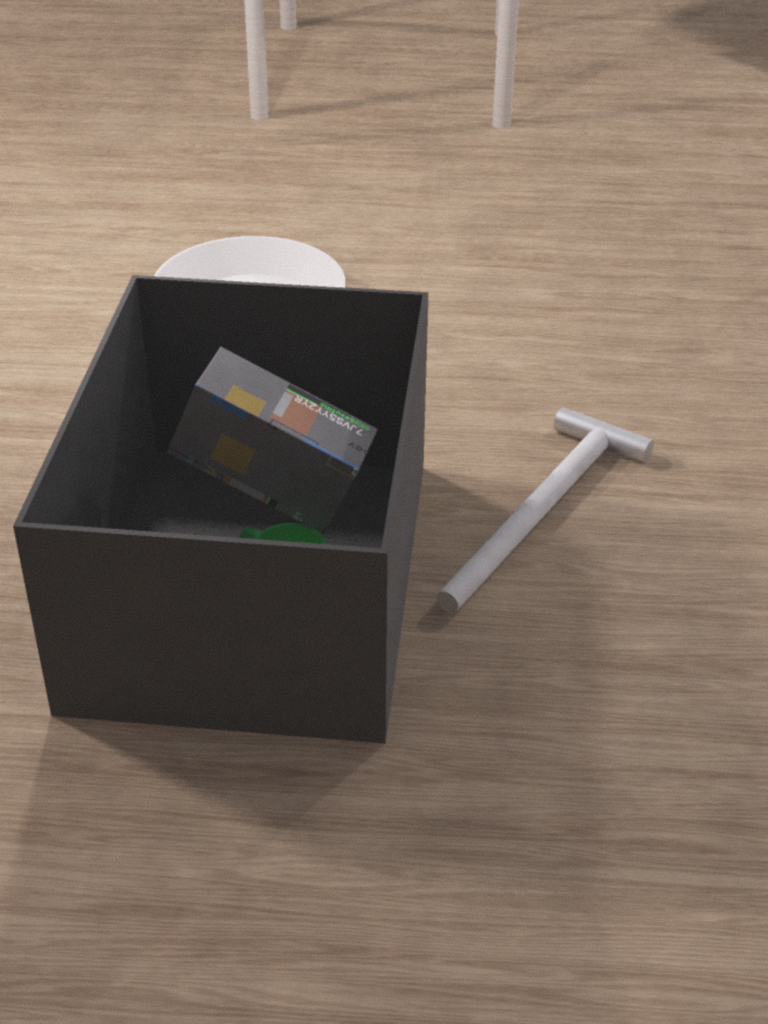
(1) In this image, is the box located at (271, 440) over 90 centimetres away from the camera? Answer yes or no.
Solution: yes
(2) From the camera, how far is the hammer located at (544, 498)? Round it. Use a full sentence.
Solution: In camera coordinates, the hammer located at (544, 498) has a depth of 150 centimetres.
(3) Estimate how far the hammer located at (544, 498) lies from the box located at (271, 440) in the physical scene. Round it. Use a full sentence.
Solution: A string stretched from the box located at (271, 440) to the hammer located at (544, 498) would measure 33 centimetres.
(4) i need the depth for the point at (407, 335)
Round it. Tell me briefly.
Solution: The depth of the point at (407, 335) is 147 centimetres.
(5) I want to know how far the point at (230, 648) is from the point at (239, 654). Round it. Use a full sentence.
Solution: The estimated distance from the point at (239, 654) to the point at (230, 648) is 1 centimetre.
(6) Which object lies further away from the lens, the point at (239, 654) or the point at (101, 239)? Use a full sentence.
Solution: In terms of distance to the camera, between the point at (239, 654) and the point at (101, 239) the larger belongs to the point at (101, 239).
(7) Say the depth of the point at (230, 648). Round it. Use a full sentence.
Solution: Measured from the camera, the point at (230, 648) is 122 centimetres away.
